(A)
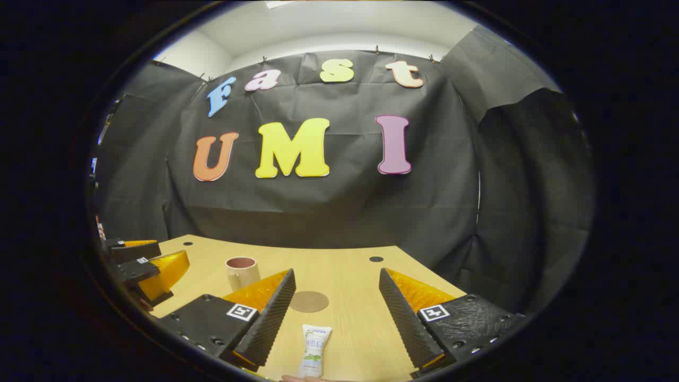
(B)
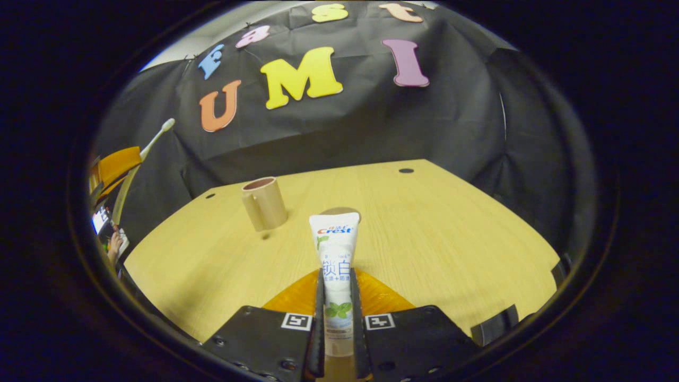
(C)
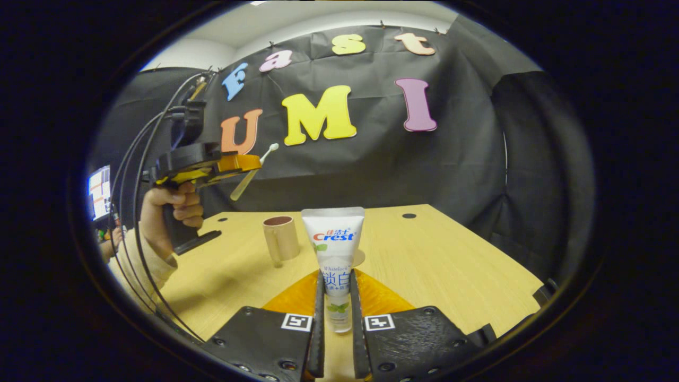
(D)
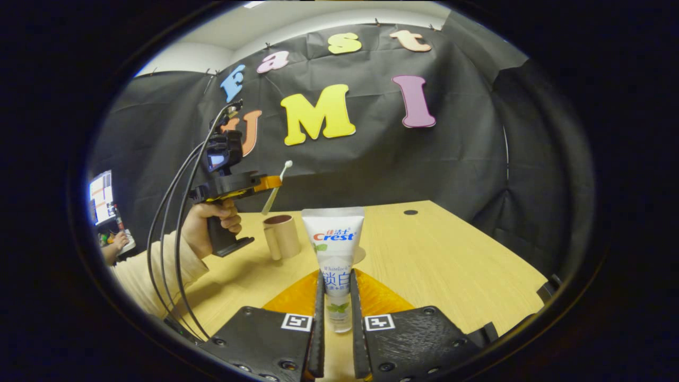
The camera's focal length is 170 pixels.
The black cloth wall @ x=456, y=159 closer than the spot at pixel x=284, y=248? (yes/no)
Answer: no
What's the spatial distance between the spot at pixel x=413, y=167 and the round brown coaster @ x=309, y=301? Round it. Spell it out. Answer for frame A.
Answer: sixty-six centimetres
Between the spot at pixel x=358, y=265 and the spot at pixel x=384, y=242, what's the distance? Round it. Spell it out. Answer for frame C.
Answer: eleven centimetres
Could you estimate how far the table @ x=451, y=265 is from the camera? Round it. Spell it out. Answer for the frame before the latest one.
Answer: twenty-four centimetres
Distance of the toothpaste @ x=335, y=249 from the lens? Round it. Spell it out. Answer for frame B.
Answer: twelve centimetres
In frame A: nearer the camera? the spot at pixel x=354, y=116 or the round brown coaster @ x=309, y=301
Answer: the round brown coaster @ x=309, y=301
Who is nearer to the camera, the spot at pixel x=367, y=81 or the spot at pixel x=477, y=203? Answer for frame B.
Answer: the spot at pixel x=477, y=203
